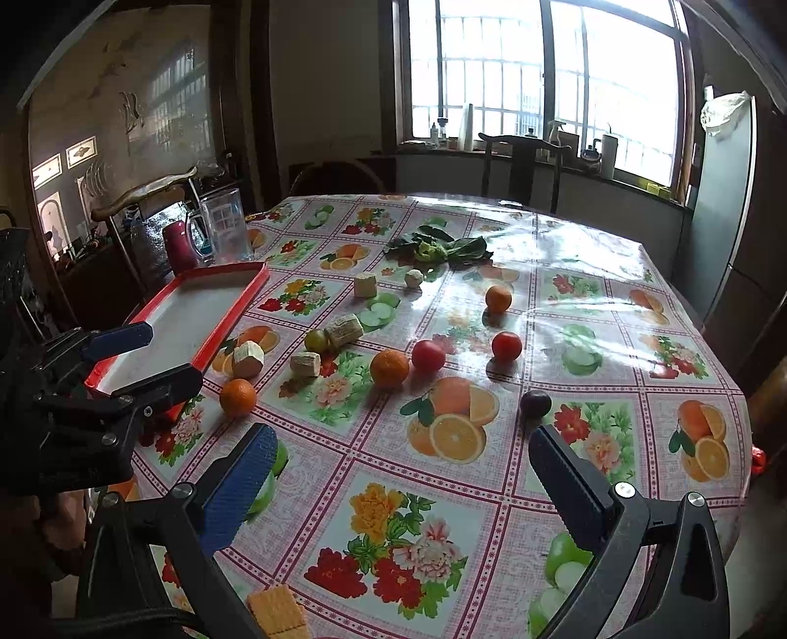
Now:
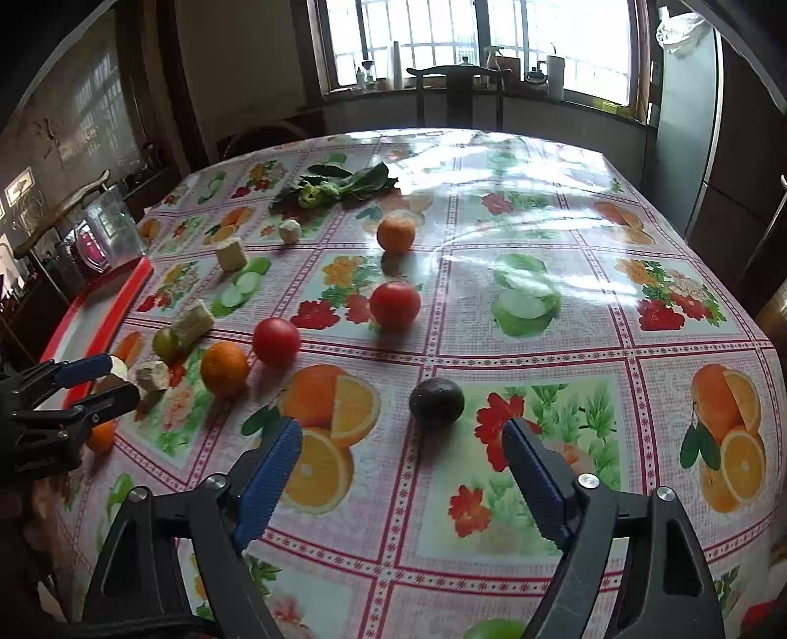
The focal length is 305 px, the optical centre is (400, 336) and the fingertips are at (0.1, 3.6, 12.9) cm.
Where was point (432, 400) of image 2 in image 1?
[536, 402]
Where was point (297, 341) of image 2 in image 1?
[443, 359]
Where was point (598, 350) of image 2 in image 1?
[623, 386]
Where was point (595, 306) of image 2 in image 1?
[624, 362]
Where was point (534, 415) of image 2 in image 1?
[586, 417]
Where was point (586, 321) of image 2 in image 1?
[617, 370]
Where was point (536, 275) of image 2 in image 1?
[589, 339]
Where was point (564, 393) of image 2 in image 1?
[603, 407]
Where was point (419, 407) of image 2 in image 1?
[526, 406]
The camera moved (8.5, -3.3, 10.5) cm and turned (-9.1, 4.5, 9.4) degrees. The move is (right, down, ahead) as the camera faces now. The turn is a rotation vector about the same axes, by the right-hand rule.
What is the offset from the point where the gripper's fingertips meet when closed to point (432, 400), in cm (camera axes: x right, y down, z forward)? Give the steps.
Same point in image 1: (536, 402)
Lens distortion: too large to triangulate
Estimated depth ≈ 14.5 cm
Right of the camera = (x − centre x) × depth / focal length = (432 − 400) × 14.5 / 305 = 1.5 cm
Down from the camera = (y − centre y) × depth / focal length = (400 − 336) × 14.5 / 305 = 3.0 cm
From the fingertips = (right, down, depth) − fingertips = (1.5, 3.0, 14.5) − (0.1, 3.6, 12.9) = (1.4, -0.6, 1.6) cm
Between the fingers? no
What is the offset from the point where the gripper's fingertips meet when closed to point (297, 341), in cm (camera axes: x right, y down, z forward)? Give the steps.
Same point in image 1: (443, 359)
Lens distortion: small
Corrected for the turn = (443, 359) rotated by (9.1, -4.5, -9.4) degrees = (418, 305)
Disparity in x = 418 − 297 = 121 px
Pixels from centre = 418 − 400 = 18 px
Depth = (focal length × move right − pixels from centre × move ahead) / disparity = (305 × 8.5 − 18 × 10.5) / 121 = (2592.5 − 189) / 121 = 2403.5 / 121 = 19.9 cm
Right of the camera ≈ -6.9 cm
Down from the camera ≈ 0.3 cm
From the fingertips = (right, down, depth) − fingertips = (-6.9, 0.3, 19.9) − (0.1, 3.6, 12.9) = (-7.0, -3.3, 7.0) cm
Between the fingers? no
